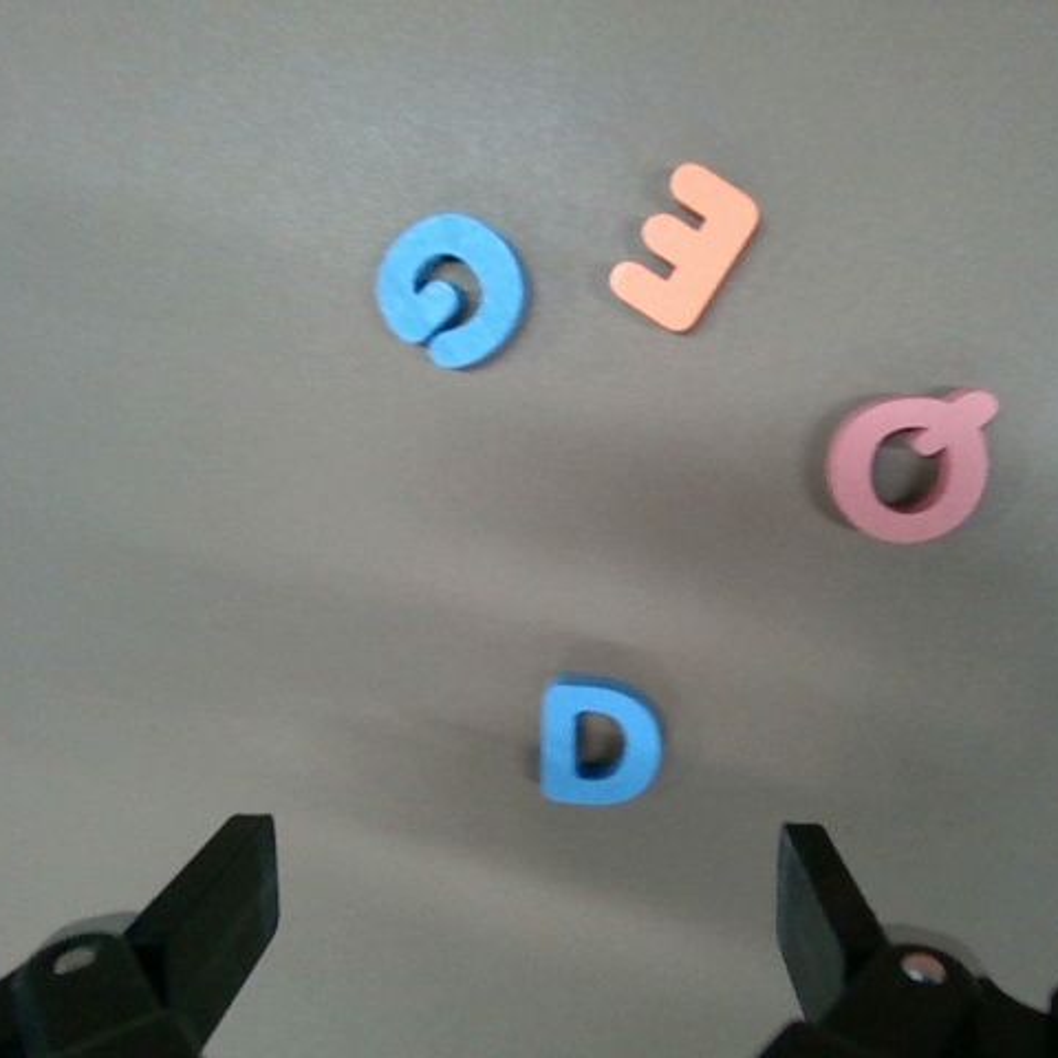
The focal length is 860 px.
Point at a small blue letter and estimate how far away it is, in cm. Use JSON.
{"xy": [567, 781], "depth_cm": 20.9}
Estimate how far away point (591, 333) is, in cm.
19.4
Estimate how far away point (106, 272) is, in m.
0.20
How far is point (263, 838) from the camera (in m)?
0.14
